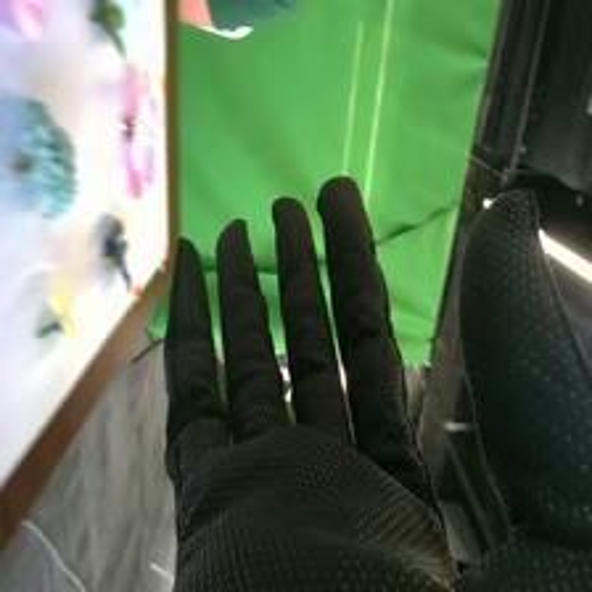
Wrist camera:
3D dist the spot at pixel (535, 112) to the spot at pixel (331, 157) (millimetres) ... 2081
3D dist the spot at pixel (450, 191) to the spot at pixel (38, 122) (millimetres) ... 1570
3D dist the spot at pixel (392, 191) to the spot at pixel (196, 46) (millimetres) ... 981
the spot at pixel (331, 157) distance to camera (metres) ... 1.416
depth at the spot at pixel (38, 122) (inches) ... 7.7
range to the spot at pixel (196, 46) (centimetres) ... 132.2
